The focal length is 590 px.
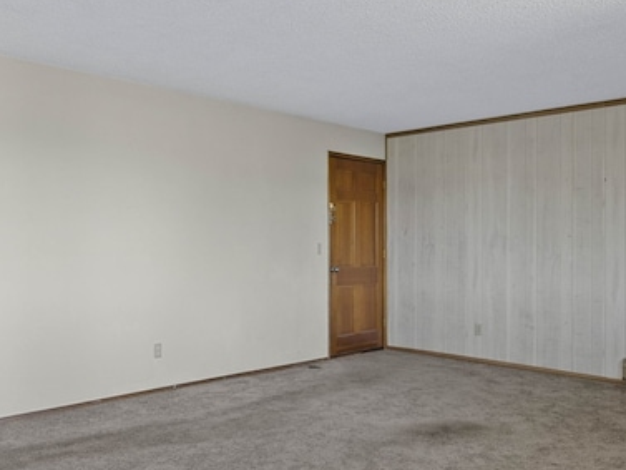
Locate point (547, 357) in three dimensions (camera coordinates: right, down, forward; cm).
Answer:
(221, 118, 598)

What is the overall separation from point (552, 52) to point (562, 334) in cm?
283

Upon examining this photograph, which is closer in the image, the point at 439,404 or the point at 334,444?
the point at 334,444

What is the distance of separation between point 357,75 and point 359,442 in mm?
2647

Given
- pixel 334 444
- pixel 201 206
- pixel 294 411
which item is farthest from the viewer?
pixel 201 206

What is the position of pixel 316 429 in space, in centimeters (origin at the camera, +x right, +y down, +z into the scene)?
(1, 127, 386)

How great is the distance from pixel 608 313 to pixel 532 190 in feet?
4.33

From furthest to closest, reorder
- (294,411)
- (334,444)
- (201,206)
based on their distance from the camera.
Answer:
(201,206) > (294,411) > (334,444)

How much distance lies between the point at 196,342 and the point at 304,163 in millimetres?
2183

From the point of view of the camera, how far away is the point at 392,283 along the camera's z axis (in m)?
7.06

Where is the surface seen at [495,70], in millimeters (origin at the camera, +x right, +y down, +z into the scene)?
(1322, -1208, 4625)

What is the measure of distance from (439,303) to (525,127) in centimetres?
200

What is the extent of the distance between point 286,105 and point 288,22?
6.86 ft

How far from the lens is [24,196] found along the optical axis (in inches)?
151

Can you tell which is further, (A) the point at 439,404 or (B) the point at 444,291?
(B) the point at 444,291

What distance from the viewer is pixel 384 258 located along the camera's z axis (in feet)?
23.3

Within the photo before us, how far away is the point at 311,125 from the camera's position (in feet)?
20.3

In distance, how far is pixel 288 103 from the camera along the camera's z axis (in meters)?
5.45

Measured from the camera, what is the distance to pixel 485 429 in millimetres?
3999

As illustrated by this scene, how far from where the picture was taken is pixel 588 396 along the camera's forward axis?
5.05 meters

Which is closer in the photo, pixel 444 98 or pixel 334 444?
pixel 334 444

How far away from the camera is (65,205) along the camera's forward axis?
406cm

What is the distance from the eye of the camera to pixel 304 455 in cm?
335
